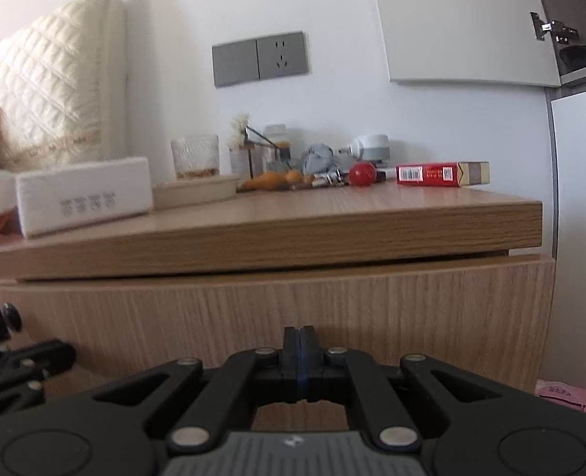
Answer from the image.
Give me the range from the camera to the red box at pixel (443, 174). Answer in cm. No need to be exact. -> 30 centimetres.
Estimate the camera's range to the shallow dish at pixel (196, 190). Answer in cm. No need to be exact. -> 40 centimetres.
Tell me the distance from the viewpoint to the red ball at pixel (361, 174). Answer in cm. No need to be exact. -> 40 centimetres.
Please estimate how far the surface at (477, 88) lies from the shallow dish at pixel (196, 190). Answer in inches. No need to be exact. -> 21 inches.
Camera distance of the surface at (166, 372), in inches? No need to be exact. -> 3 inches.
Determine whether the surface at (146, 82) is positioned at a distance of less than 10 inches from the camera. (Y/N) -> N.
